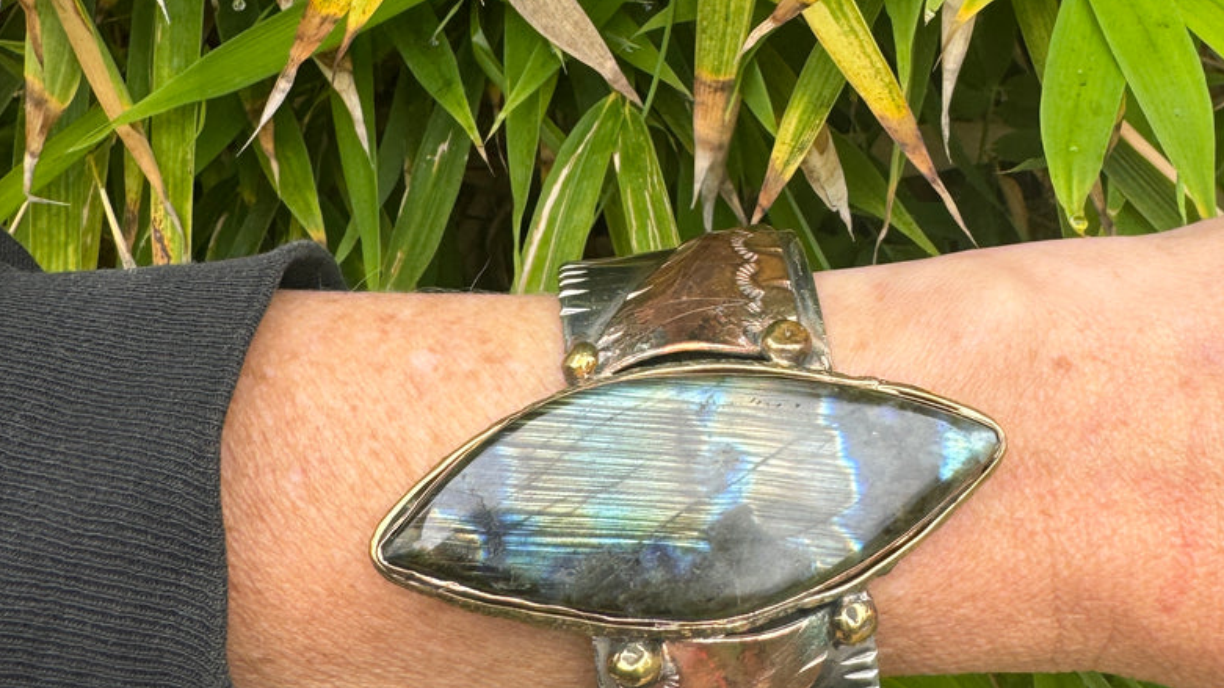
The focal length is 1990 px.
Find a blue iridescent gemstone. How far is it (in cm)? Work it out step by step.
Location: (688, 497)
Edge pixels: (373, 546), (999, 449)
Apparent size = sqrt((999 - 373)**2 + (546 - 449)**2) = 633 px
Real size ~ 8.2 cm
Distance from the camera = focal length * real size / apparent size = 1990 * 8.2 / 633 = 25.8 cm
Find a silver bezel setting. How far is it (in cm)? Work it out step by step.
Location: (660, 622)
Edge pixels: (372, 557), (1000, 455)
Apparent size = sqrt((1000 - 372)**2 + (557 - 455)**2) = 636 px
Real size ~ 8.3 cm
Distance from the camera = focal length * real size / apparent size = 1990 * 8.3 / 636 = 26.0 cm
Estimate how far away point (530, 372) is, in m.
0.273
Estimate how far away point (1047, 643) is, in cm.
27.7
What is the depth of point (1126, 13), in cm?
33.6
